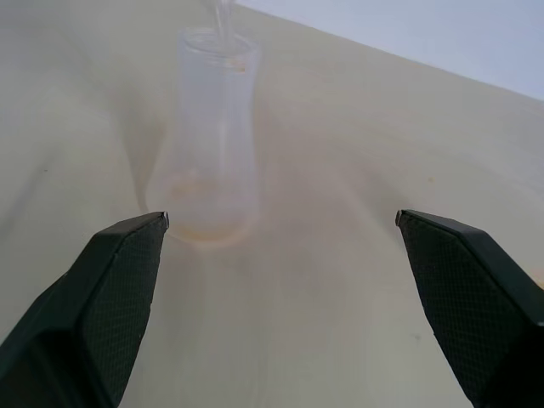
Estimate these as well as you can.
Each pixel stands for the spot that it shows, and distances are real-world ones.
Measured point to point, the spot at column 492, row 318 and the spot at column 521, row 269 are 1 cm apart.
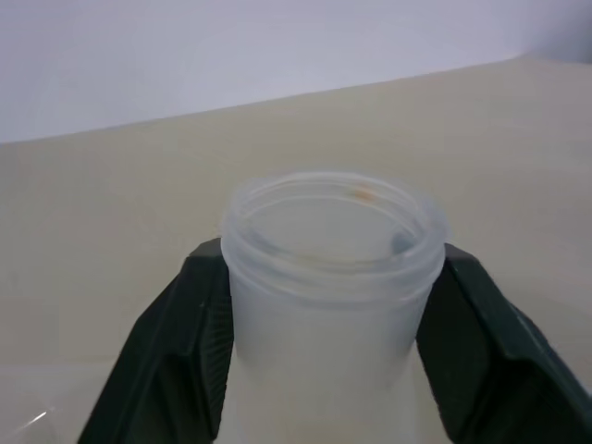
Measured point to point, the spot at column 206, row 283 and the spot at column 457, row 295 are 5 cm apart.
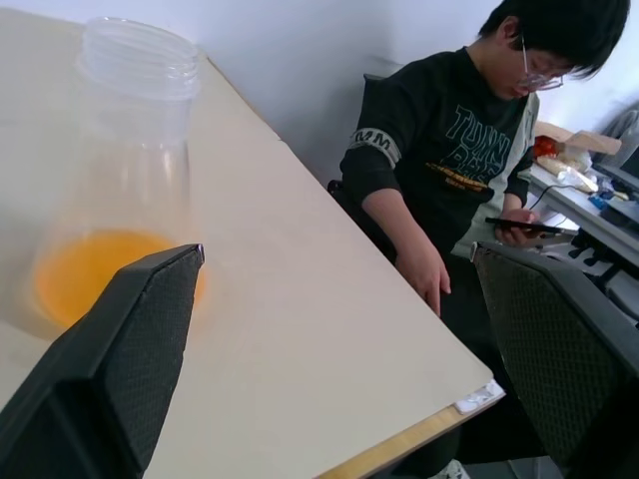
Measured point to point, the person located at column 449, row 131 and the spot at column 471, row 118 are 6 cm apart.
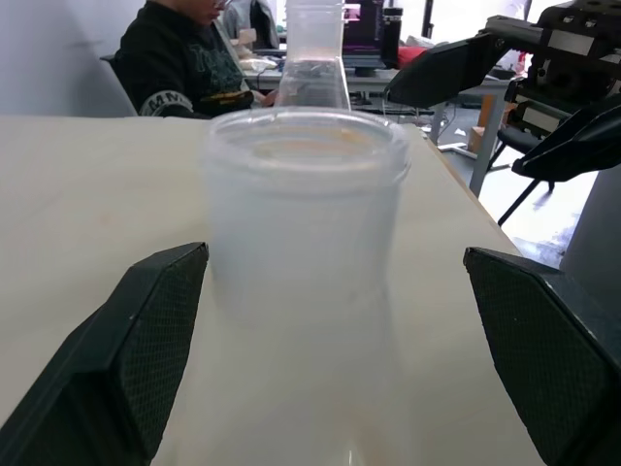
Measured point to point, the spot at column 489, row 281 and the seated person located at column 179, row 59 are 100 cm apart.
